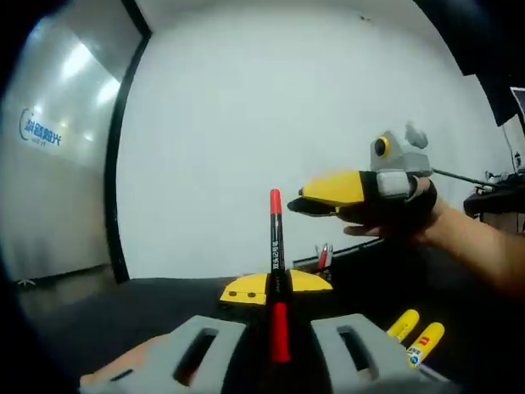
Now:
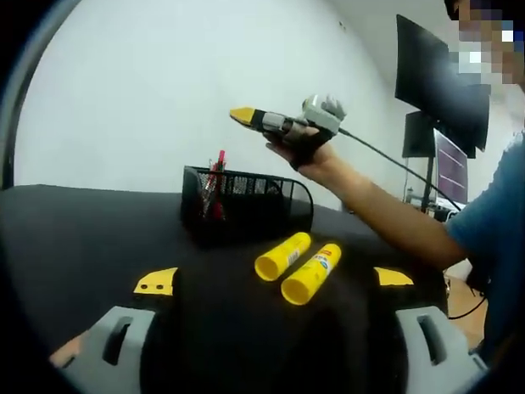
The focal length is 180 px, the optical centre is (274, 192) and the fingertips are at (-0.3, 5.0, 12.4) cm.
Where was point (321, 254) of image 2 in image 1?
[417, 345]
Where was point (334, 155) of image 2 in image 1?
[444, 206]
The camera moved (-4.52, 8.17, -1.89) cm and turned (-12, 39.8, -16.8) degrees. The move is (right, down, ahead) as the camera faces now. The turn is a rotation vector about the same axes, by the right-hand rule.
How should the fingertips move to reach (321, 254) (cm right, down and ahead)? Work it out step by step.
Match in image 1: (417, 345)
Lens distortion: too large to triangulate
Depth by eye ≈ 19.5 cm
Right of the camera ≈ 5.5 cm
Down from the camera ≈ 7.2 cm
From the fingertips = (right, down, depth) - fingertips = (5.5, 7.2, 19.5) - (-0.3, 5.0, 12.4) = (5.8, 2.2, 7.1) cm
Is that point where the fingertips would close? no
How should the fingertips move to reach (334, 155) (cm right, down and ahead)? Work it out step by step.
Match in image 1: (444, 206)
Lens distortion: too large to triangulate
Depth by eye ≈ 27.6 cm
Right of the camera ≈ 9.8 cm
Down from the camera ≈ -5.9 cm
From the fingertips = (right, down, depth) - fingertips = (9.8, -5.9, 27.6) - (-0.3, 5.0, 12.4) = (10.1, -10.9, 15.2) cm
Is that point where the fingertips would close? no
